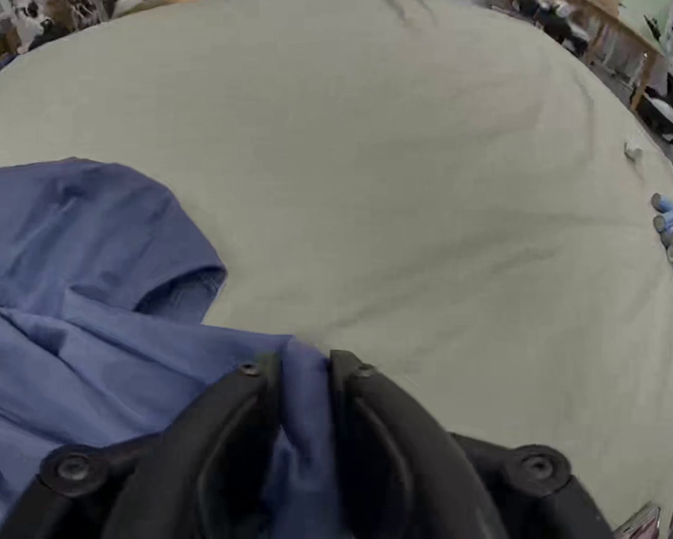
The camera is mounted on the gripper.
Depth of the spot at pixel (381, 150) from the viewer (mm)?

185 millimeters

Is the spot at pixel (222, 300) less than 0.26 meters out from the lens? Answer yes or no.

Yes

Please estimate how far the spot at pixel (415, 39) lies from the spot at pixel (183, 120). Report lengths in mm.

300 millimeters

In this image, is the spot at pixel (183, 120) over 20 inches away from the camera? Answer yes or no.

No

